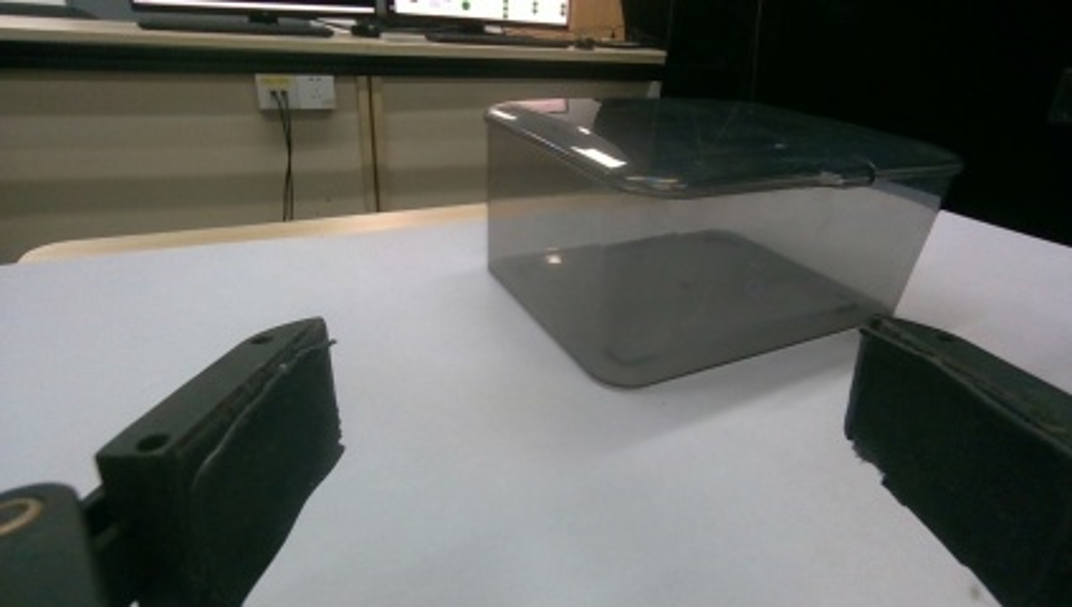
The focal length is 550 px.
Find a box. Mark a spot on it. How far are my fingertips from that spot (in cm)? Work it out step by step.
Where the fingertips would meet: pixel (583, 340), depth ≈ 11.4 cm
Box: pixel (709, 226), depth ≈ 23.2 cm
Forward = object depth − fingertip depth = 23.2 − 11.4 = 11.8 cm
Right of the fingertips ≈ 6.3 cm
Down from the fingertips ≈ -4.0 cm
Distance = √(forward² + right² + down²) = √(11.8² + 6.3² + (-4.0)²) = 14.0 cm
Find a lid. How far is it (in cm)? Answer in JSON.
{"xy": [676, 147], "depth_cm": 25.3}
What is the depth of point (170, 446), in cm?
5.7
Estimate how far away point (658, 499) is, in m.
0.203
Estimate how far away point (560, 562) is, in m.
0.177
